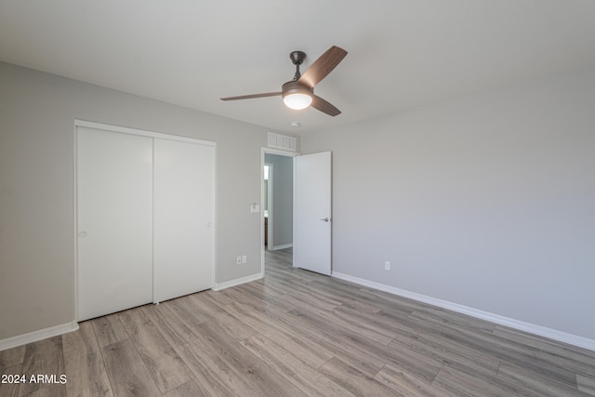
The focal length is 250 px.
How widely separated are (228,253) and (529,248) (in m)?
3.69

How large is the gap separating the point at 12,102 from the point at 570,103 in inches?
205

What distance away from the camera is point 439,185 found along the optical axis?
10.3ft

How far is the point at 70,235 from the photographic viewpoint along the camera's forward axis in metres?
2.54

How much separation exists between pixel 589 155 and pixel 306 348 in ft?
10.4

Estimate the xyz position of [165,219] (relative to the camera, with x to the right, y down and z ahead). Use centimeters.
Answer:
(-172, 28, 321)

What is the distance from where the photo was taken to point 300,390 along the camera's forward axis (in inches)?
70.3

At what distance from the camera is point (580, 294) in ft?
7.59

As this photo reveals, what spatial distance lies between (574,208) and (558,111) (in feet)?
3.13

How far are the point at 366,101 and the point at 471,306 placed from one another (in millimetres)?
2747

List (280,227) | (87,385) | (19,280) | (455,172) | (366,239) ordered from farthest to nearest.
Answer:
(280,227) > (366,239) > (455,172) > (19,280) > (87,385)

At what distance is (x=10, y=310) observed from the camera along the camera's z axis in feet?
7.39

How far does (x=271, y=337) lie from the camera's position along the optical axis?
245cm

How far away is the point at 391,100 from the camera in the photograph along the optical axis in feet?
10.1

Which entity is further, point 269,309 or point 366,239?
point 366,239

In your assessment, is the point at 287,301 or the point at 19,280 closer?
the point at 19,280

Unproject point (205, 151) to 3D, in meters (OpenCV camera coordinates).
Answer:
(-1.32, -0.68, 3.56)

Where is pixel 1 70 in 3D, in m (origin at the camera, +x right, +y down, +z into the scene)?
(-2.66, -1.15, 2.22)

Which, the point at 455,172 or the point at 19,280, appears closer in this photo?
the point at 19,280

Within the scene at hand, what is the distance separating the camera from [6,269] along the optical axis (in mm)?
2242

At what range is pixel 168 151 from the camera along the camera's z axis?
3.23 meters

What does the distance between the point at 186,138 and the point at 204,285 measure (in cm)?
210

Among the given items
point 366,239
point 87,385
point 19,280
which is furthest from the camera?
point 366,239
